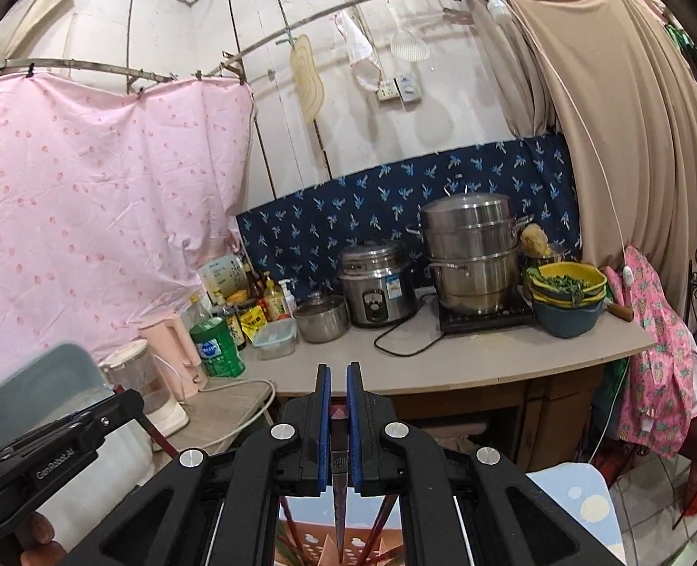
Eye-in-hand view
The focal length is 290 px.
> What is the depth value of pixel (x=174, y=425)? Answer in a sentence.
The camera is separated from pixel (x=174, y=425) by 55.9 cm.
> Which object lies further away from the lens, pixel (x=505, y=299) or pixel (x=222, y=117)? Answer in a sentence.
Of the two, pixel (x=505, y=299) and pixel (x=222, y=117), the farther is pixel (x=222, y=117).
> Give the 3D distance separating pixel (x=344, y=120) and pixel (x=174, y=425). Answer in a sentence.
A straight line from pixel (x=344, y=120) to pixel (x=174, y=425) would be 125.3 cm long.
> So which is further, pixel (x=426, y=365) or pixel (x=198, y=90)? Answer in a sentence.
In terms of distance to the camera, between pixel (x=426, y=365) and pixel (x=198, y=90) the larger belongs to pixel (x=198, y=90).
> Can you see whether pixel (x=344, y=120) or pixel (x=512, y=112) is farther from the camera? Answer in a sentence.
Depth comparison of pixel (x=344, y=120) and pixel (x=512, y=112): the farther is pixel (x=344, y=120).
